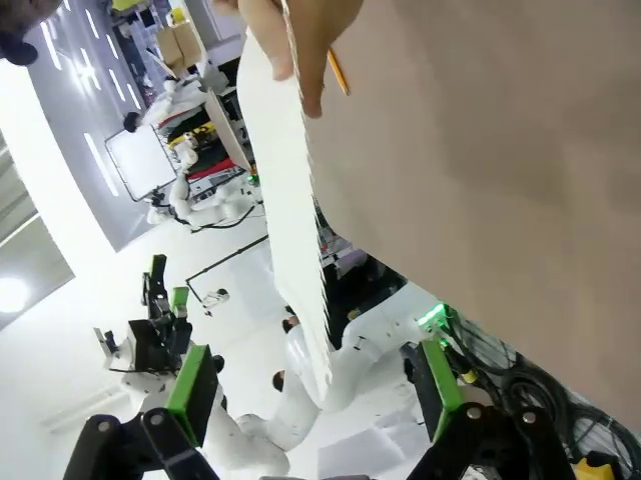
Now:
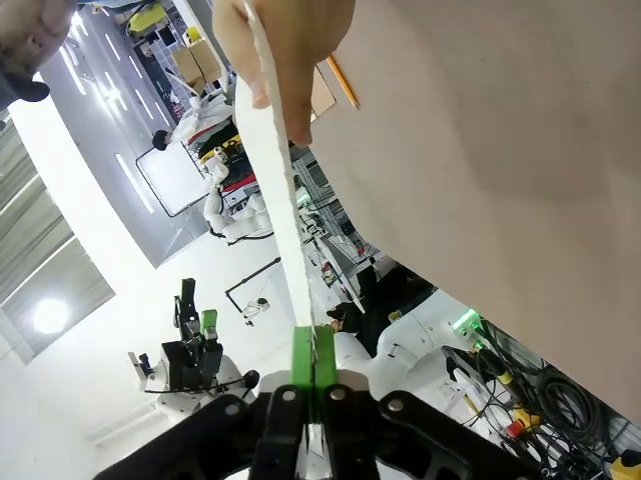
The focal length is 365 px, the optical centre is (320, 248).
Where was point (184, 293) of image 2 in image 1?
[155, 270]
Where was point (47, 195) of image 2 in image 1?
[14, 170]
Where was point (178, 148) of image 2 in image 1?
[148, 131]
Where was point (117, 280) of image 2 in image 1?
[78, 262]
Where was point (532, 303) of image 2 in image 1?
[511, 296]
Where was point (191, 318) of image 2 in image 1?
[159, 296]
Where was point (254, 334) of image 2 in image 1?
[213, 325]
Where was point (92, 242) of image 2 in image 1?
[56, 222]
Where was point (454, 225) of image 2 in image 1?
[435, 217]
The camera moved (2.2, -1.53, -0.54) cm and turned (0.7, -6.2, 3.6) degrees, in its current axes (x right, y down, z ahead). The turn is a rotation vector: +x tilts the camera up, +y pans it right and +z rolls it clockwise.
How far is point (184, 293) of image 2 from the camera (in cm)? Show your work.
In image 1: (155, 270)
Lens distortion: too large to triangulate
Depth: about 56.1 cm
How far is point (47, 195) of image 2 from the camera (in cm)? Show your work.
In image 1: (14, 170)
Lens distortion: too large to triangulate
Depth: about 365.4 cm
